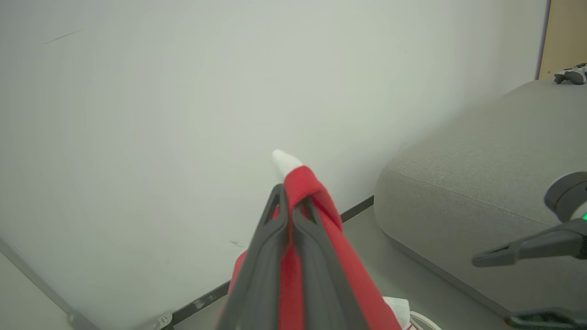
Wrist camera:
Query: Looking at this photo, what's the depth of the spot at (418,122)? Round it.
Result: 105 cm
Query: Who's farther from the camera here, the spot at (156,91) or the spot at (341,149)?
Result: the spot at (341,149)
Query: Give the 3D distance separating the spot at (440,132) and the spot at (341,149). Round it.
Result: 34 cm
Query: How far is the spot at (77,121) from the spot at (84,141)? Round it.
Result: 5 cm
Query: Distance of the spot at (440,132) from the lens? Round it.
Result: 77 cm
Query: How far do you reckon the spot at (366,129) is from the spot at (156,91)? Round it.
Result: 74 cm
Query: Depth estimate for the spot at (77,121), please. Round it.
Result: 51 cm
